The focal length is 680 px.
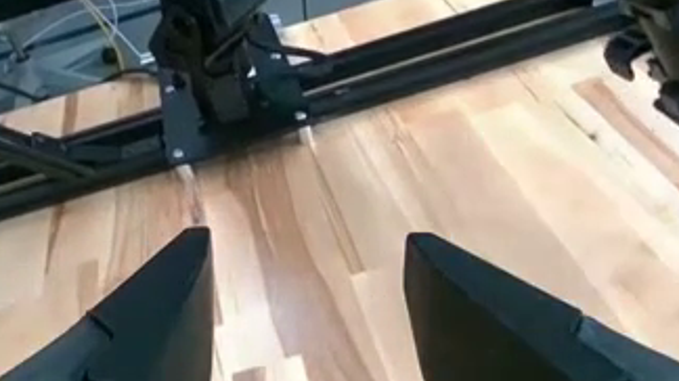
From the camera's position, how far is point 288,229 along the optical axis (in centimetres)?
50.1

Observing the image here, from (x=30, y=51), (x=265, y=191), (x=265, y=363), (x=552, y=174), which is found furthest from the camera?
(x=30, y=51)

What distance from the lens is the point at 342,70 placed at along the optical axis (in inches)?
24.38

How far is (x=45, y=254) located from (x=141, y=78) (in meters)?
0.245

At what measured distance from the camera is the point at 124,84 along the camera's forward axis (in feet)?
2.272

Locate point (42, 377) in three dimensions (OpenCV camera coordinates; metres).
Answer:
(-0.026, 0.017, 0.059)

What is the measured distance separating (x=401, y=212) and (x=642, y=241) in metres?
0.152

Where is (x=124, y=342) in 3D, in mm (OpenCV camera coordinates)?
(-21, 15, 66)

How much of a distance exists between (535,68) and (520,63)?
1.4 centimetres

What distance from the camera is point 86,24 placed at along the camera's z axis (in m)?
2.656

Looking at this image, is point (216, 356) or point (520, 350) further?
point (216, 356)

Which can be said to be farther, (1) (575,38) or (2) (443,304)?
(1) (575,38)

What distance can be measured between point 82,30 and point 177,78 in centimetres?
226.4

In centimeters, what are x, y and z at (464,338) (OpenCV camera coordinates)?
(1.5, 1.8, 8.7)

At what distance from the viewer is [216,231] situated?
511 mm

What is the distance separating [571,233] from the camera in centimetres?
45.7

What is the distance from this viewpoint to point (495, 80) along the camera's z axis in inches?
23.31

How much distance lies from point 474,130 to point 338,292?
18.3cm

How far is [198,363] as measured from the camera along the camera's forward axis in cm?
8.5

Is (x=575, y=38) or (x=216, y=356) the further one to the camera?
(x=575, y=38)

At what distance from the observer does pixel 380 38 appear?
642mm

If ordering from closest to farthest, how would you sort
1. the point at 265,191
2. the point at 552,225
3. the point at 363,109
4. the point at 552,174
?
the point at 552,225, the point at 552,174, the point at 265,191, the point at 363,109

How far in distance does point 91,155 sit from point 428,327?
52.1cm
